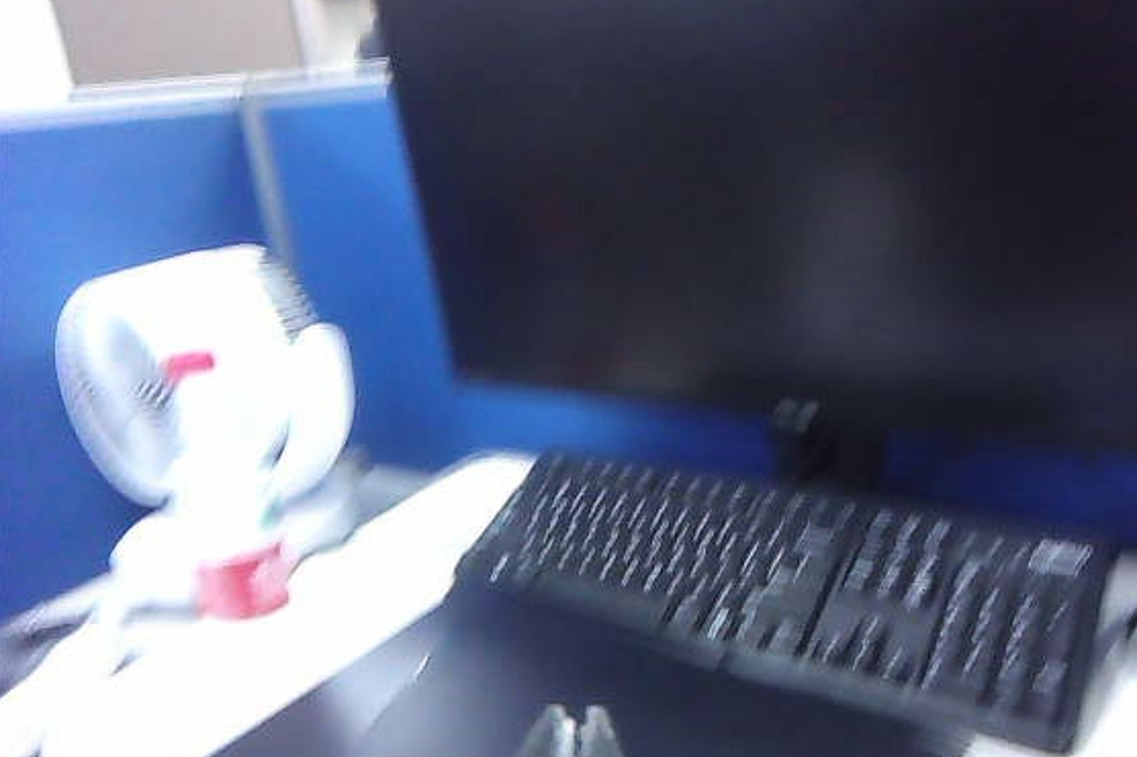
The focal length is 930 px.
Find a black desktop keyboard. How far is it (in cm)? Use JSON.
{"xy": [931, 616], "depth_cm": 56.7}
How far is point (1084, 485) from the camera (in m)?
0.69
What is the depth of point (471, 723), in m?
0.53
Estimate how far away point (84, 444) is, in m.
0.86
